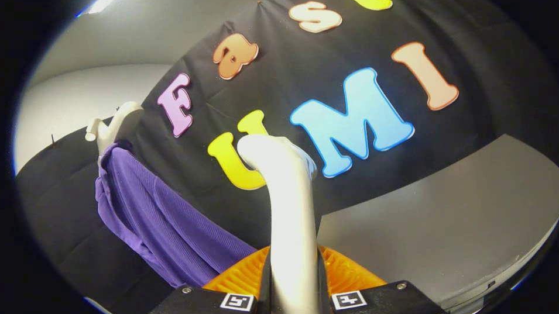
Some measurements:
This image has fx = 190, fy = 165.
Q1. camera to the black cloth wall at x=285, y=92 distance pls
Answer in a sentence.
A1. Looking through the camera, the black cloth wall at x=285, y=92 is about 26.1 inches away.

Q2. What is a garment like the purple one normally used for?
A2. It is normally worn as clothing.

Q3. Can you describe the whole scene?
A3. A gripper with orange fingers and black-and-white square markers holds a smooth, pale, rod-like object in front of a black cloth wall. Colorful letters, including a blue M and a yellow U, are attached to the cloth. A purple ribbed garment hangs at the left from something pale.

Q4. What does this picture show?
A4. It shows a gripper holding a pale object near a hanging garment, with colorful letters on a dark backdrop.

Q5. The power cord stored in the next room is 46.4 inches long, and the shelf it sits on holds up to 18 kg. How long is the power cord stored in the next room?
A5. The power cord is 46.4 inches long.

